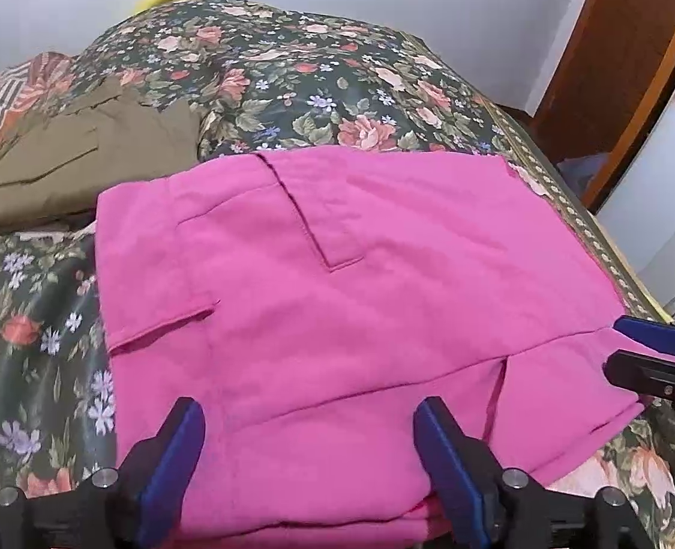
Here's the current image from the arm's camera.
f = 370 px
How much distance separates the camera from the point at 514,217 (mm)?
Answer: 236 millimeters
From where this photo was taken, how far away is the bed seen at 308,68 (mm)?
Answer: 365 millimeters
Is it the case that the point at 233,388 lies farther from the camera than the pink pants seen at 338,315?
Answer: no
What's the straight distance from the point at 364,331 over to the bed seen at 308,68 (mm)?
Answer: 348 millimeters
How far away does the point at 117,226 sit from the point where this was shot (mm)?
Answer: 154 millimeters
